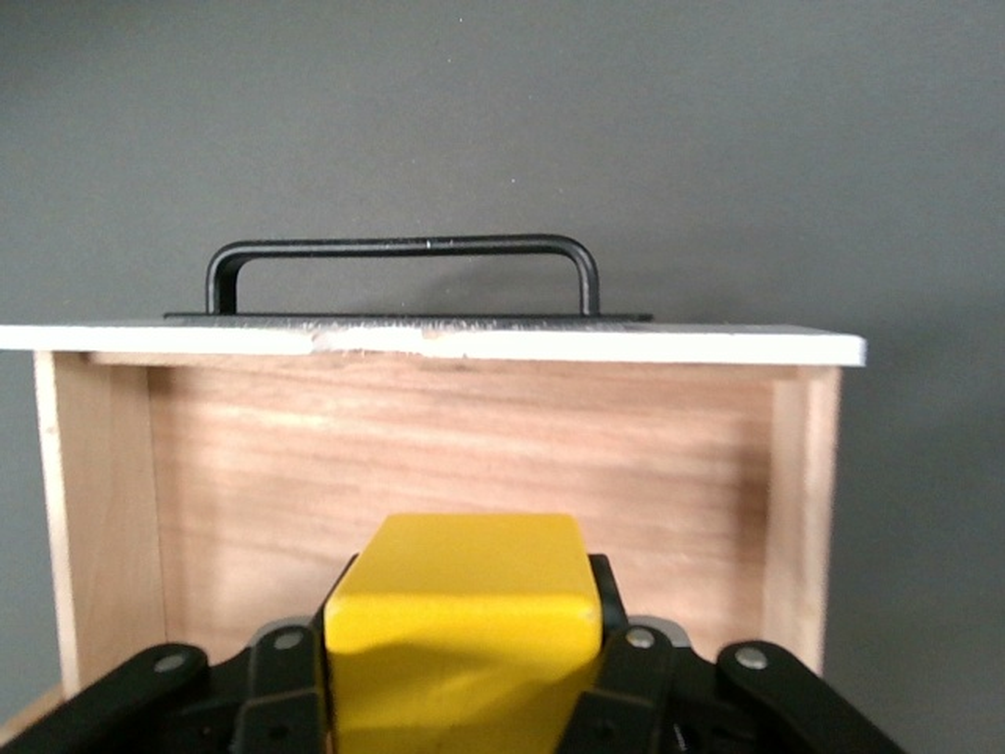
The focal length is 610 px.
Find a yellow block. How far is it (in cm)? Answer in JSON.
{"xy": [462, 621], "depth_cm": 10.6}
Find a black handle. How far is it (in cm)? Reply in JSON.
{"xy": [231, 258], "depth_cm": 24.9}
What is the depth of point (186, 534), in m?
0.31
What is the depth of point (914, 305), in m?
0.34
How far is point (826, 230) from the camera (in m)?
0.34
